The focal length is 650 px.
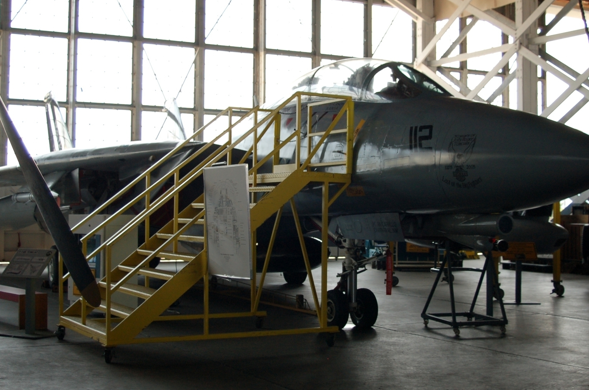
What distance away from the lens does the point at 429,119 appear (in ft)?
20.0

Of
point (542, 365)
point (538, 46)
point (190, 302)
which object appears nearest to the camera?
point (542, 365)

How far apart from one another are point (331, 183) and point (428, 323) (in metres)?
2.49

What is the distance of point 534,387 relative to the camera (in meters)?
4.96

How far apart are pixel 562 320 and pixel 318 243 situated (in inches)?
148

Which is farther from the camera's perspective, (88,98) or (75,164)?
(88,98)

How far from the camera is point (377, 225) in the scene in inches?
277

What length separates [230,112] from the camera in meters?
7.97

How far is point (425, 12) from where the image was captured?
22387mm

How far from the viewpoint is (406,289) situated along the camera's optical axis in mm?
12427

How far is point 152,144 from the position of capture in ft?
34.0

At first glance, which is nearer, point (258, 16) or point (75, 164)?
point (75, 164)

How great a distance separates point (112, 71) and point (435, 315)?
14.8 meters

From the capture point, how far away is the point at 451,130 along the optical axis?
230 inches

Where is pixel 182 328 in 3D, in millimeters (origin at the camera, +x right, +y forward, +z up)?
(-1335, 7911, -1593)

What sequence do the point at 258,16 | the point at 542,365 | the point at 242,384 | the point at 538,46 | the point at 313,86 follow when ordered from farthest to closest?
the point at 258,16
the point at 538,46
the point at 313,86
the point at 542,365
the point at 242,384

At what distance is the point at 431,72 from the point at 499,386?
17.6m

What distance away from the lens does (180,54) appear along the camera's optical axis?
20.6m

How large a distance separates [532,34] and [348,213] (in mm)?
13074

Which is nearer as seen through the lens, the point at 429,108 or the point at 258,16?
the point at 429,108

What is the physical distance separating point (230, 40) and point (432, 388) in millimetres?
17690

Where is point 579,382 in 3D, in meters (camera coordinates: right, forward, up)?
(2.25, 5.15, -1.48)

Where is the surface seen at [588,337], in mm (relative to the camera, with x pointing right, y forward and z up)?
(3310, 7327, -1606)
